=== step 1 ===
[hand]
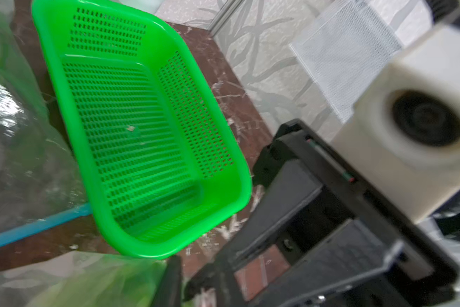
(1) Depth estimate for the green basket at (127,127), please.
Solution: The depth is 16.3 in.
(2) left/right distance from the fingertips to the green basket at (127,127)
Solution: 5.1 in to the left to line up with the green basket at (127,127).
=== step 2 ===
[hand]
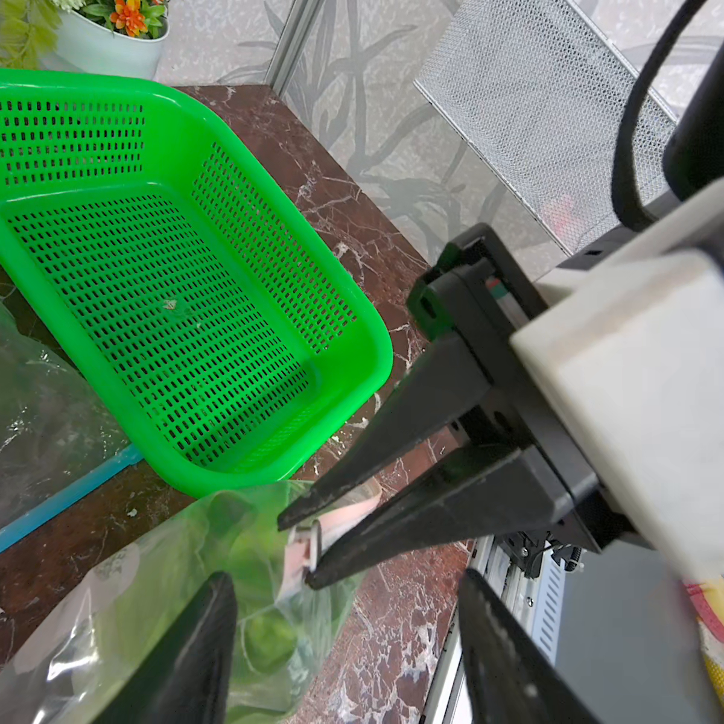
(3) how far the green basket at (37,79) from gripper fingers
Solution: It's 17.6 in.
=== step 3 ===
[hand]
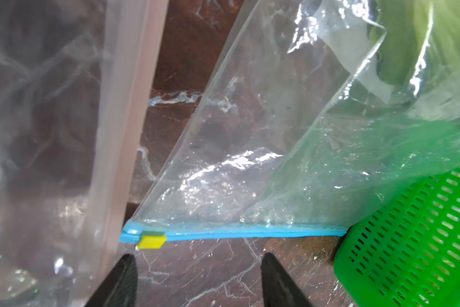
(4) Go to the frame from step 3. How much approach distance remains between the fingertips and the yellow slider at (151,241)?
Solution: Estimated 1.0 in.
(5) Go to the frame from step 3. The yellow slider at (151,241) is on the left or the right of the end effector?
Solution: Confirmed: left.
